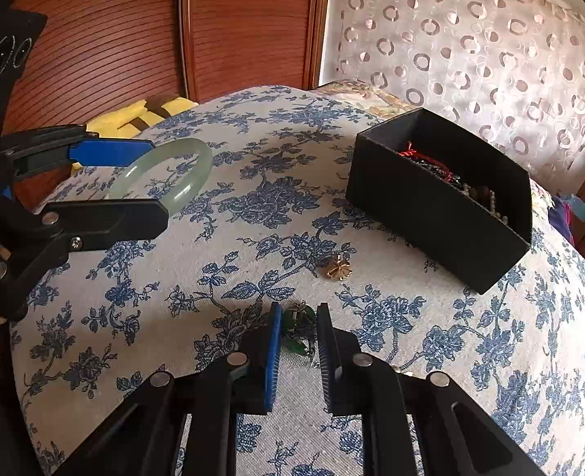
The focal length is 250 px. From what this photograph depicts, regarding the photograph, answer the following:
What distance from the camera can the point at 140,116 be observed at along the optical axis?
0.486m

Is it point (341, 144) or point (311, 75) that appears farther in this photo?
point (311, 75)

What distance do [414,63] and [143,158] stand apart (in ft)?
6.922

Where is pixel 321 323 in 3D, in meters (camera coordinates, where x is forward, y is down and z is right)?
(0.100, 0.036, 0.012)

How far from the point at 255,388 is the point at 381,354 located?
0.248ft

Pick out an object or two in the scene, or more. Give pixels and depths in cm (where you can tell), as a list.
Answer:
- small gold flower charm (337,269): 14.3 cm
- bedspread (260,202): 18.4 cm
- chain (298,327)
- box (431,215): 13.6 cm
- bangle (194,170)

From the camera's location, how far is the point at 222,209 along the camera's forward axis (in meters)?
0.180

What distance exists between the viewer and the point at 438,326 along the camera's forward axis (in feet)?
0.404

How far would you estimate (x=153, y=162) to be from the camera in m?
0.137

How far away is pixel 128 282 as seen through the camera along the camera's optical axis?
137 millimetres

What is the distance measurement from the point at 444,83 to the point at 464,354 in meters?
2.060

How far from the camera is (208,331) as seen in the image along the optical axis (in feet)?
0.399

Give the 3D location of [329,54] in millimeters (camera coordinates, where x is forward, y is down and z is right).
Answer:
(1811, -1664, 313)

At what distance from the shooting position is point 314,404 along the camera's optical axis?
99mm

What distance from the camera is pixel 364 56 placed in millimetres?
1649

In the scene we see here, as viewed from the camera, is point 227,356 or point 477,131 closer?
point 227,356

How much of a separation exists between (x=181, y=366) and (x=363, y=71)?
7.575ft

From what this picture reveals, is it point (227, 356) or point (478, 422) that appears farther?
point (227, 356)
